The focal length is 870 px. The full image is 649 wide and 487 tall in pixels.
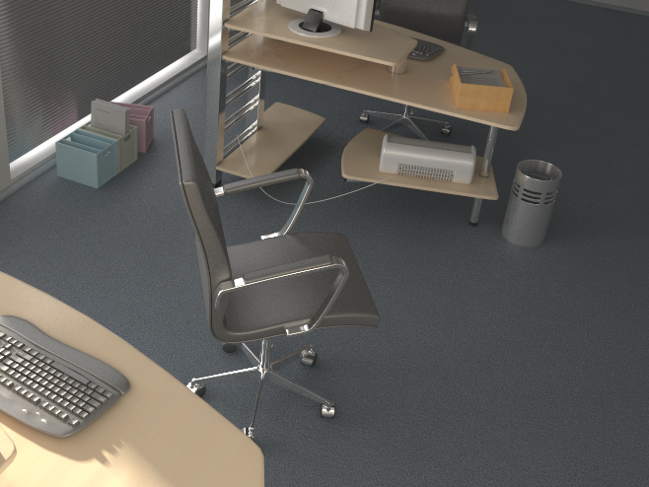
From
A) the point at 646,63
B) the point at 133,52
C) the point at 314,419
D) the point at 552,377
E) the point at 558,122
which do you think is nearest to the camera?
the point at 314,419

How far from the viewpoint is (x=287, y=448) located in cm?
304

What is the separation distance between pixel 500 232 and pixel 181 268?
1.59 meters

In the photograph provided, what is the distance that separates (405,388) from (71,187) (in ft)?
6.60

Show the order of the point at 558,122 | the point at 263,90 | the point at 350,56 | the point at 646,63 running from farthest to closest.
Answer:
the point at 646,63 > the point at 558,122 > the point at 263,90 > the point at 350,56

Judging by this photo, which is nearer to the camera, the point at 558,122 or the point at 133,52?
the point at 133,52

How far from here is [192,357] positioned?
3.37 m

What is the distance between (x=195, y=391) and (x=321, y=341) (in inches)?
23.7

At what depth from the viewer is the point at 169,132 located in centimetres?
490

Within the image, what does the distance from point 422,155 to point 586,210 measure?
42.9 inches

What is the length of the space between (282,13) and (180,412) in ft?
8.25

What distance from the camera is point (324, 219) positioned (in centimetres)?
430

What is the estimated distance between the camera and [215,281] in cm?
262

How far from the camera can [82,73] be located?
4618 mm

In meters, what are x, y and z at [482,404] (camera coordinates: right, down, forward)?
(0.59, 0.60, 3.33)

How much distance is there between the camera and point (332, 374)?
3.38 meters

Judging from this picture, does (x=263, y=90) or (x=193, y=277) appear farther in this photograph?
(x=263, y=90)

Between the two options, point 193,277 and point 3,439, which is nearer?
point 3,439

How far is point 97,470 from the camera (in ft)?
6.37

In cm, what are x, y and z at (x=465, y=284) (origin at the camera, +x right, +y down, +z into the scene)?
(63, 18, 397)

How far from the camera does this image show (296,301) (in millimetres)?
2853

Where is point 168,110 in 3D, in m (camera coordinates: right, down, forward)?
(-0.93, -0.79, 5.14)

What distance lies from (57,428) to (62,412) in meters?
0.04
